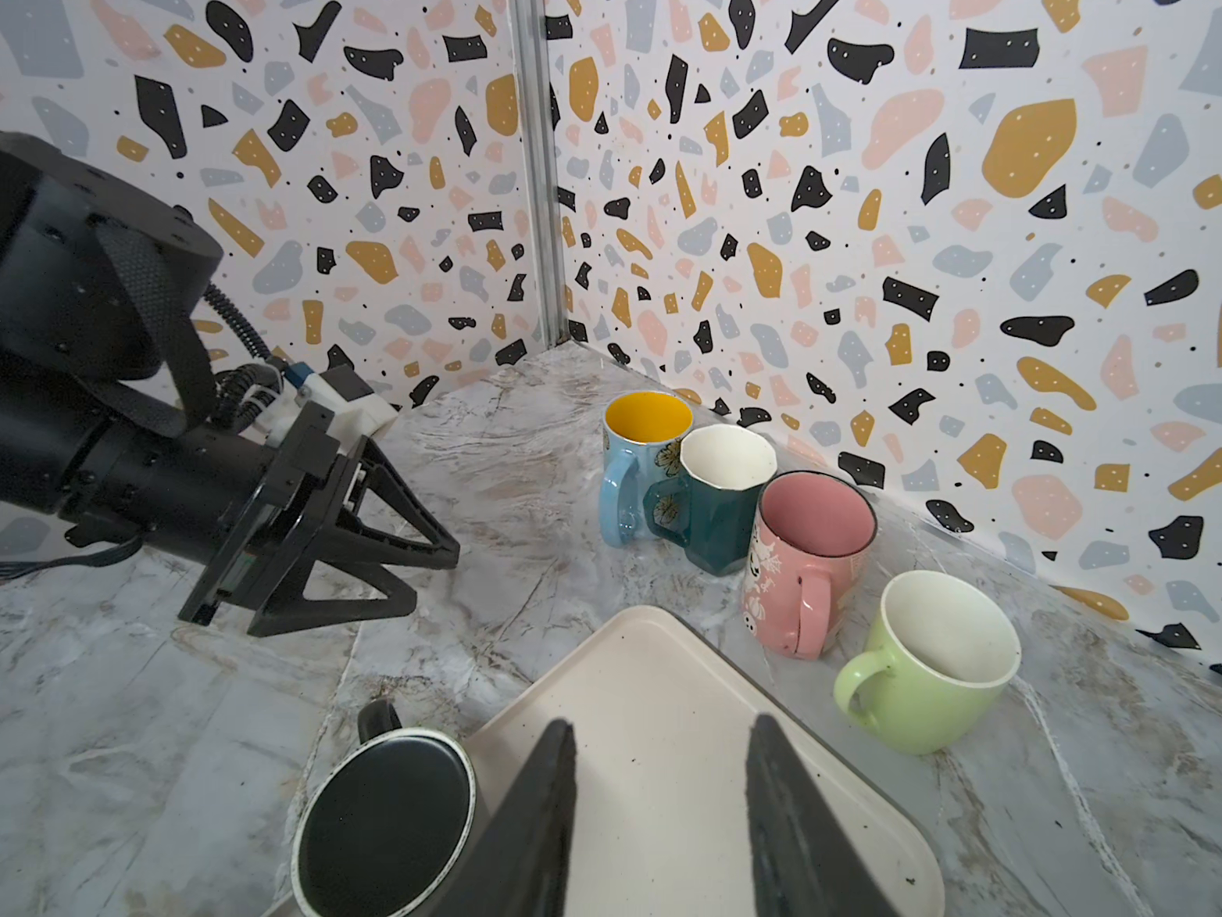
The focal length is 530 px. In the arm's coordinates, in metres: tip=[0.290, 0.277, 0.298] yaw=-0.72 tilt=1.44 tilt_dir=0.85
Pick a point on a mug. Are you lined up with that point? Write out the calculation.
Mug: at (926, 713)
Where the gripper would land if lowered vertically: below the image
Offset right in the image: about 0.173 m
Offset up in the image: about 0.133 m
Image right, in the arm's axes = (cos(yaw), sin(yaw)) = (cos(-0.72), sin(-0.72)) = (0.752, -0.659)
Image up, in the arm's axes = (-sin(yaw), cos(yaw)) = (0.659, 0.752)
Move = offset right * image right + offset up * image up = 0.173 * (0.752, -0.659) + 0.133 * (0.659, 0.752) = (0.218, -0.014) m
Target = tip + move = (0.290, 0.277) + (0.218, -0.014) = (0.508, 0.263) m
Distance to move = sqrt(0.218^2 + (-0.014)^2) = 0.218 m
Lined up (within 0.02 m)? 0.218 >= 0.02, so no
